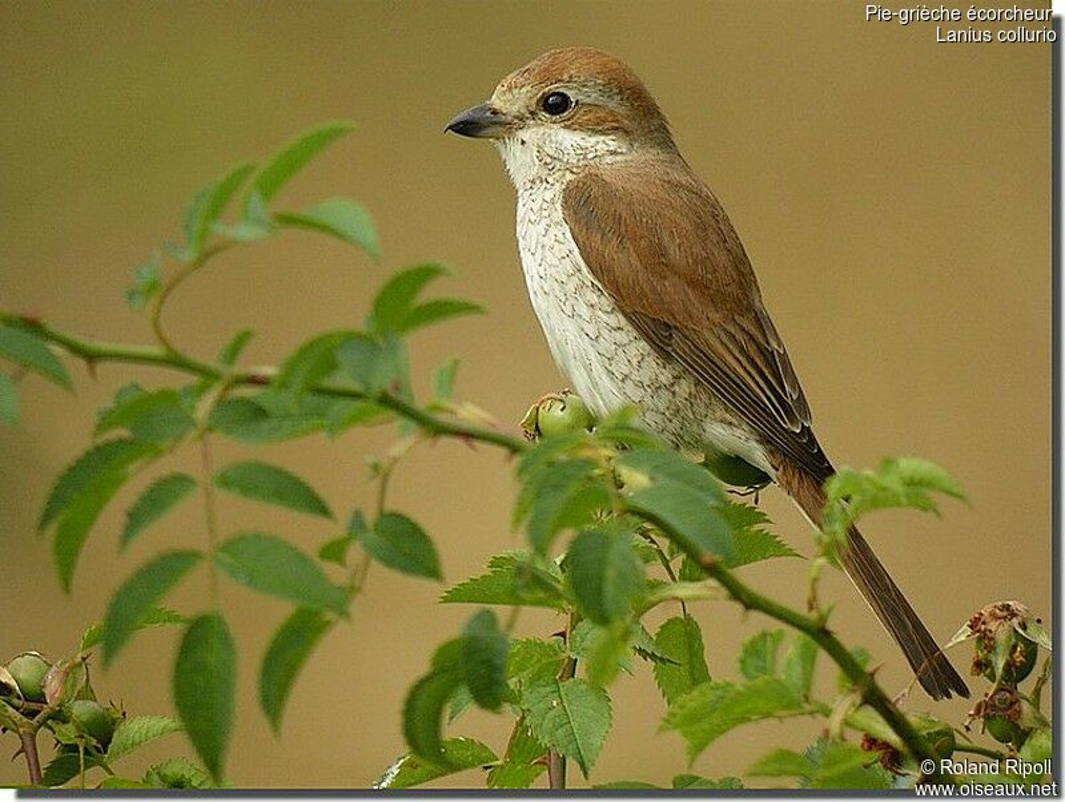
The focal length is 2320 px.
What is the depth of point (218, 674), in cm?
26.2
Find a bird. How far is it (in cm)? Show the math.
Pixel: (663, 297)
Edge pixels: (514, 73), (935, 696)
Size in pixels = √((935 − 514)² + (696 − 73)²) = 752 px
True size ≈ 15.3 cm
Depth = focal length × true size ÷ size in pixels = 2320 × 15.3 ÷ 752 = 47.2 cm
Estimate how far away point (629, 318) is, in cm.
46.8
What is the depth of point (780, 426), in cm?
45.1
